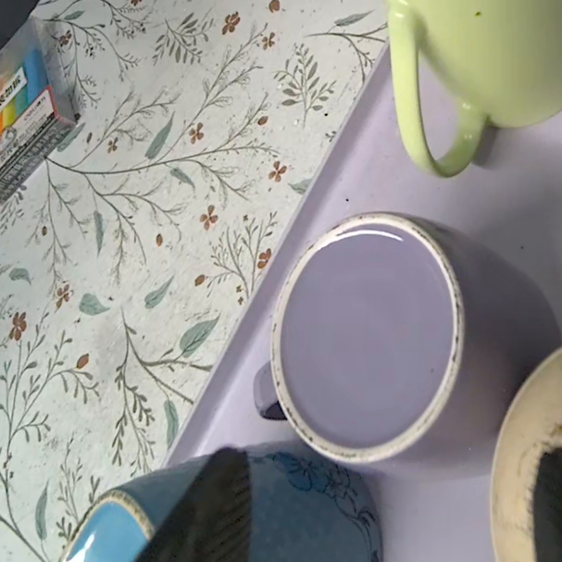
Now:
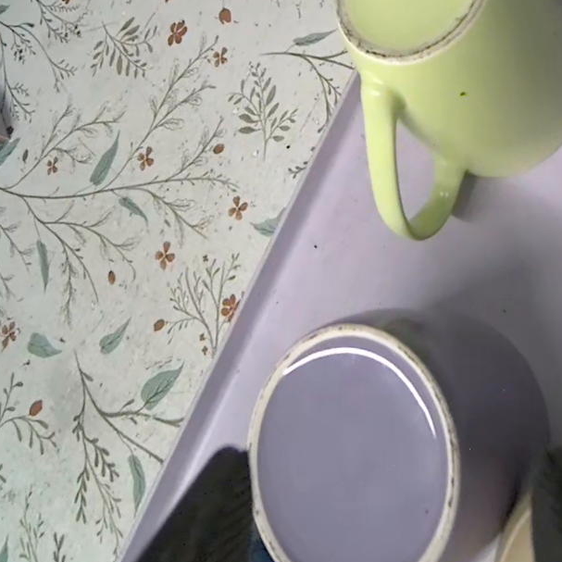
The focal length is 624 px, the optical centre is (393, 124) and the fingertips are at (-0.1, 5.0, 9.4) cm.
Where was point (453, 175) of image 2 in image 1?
[475, 120]
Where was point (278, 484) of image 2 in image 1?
[297, 355]
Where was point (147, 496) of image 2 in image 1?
[178, 438]
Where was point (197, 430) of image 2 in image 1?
[229, 370]
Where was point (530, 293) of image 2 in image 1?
[548, 232]
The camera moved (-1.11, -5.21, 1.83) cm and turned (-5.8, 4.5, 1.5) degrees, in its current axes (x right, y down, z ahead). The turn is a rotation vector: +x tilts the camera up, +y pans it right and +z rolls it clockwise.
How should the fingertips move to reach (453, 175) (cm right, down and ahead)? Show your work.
Match in image 1: (475, 120)
Lens distortion: small
Without the rotation = (475, 120) rotated by (5.8, -4.5, -1.5) degrees = (425, 55)
Shift in y = 55 - 175 = -120 px
Pixels from centre = 55 - 124 = -69 px
Depth = (focal length * move down - pixels from centre * move ahead) / shift = (624 * (-5.21) - (-69) * 1.83) / (-120) = (-3251.04 - (-126.27)) / (-120) = -3124.77 / (-120) = 26.0 cm
Right of the camera = (x - centre x) * depth / focal length = (453 - 393) * 26.0 / 624 = 2.5 cm
Down from the camera = (y - centre y) * depth / focal length = (175 - 124) * 26.0 / 624 = 2.1 cm
From the fingertips = (right, down, depth) - fingertips = (2.5, 2.1, 26.0) - (-0.1, 5.0, 9.4) = (2.6, -2.9, 16.6) cm
Between the fingers? no
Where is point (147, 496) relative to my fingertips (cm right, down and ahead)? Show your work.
Match in image 1: (178, 438)
Lens distortion: small
Without the rotation = (178, 438) rotated by (5.8, -4.5, -1.5) degrees = (140, 376)
Shift in y = 376 - 496 = -120 px
Pixels from centre = 376 - 124 = 252 px
Depth = (focal length * move down - pixels from centre * move ahead) / shift = (624 * (-5.21) - 252 * 1.83) / (-120) = (-3251.04 - 461.16) / (-120) = -3712.2 / (-120) = 30.9 cm
Right of the camera ~ -12.2 cm
Down from the camera ~ 17.3 cm
From the fingertips = (right, down, depth) - fingertips = (-12.2, 17.3, 30.9) - (-0.1, 5.0, 9.4) = (-12.1, 12.3, 21.5) cm
Between the fingers? no
